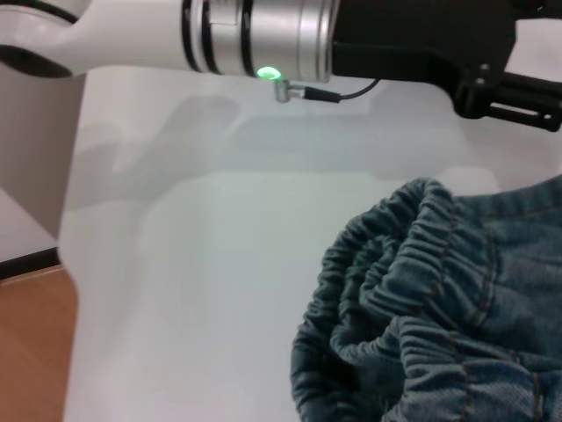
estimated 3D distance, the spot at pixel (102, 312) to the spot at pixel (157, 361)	6.0 cm
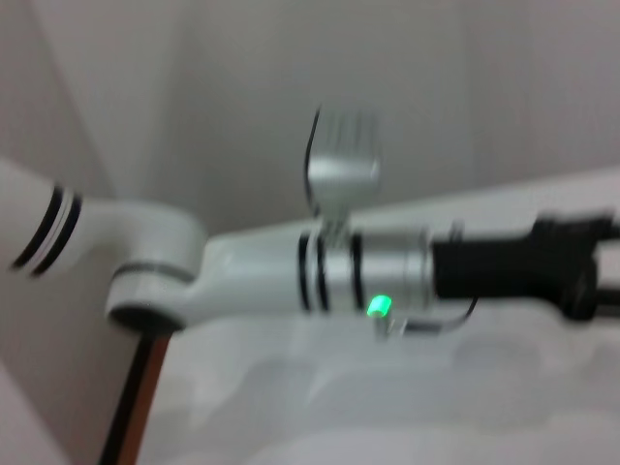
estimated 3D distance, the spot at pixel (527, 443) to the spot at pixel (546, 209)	33.9 cm
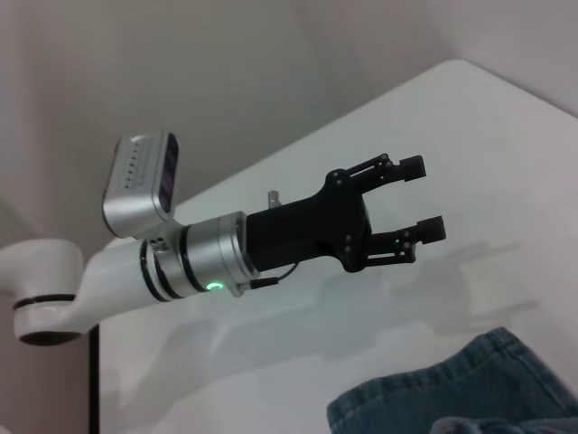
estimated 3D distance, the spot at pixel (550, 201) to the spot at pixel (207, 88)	95.8 cm
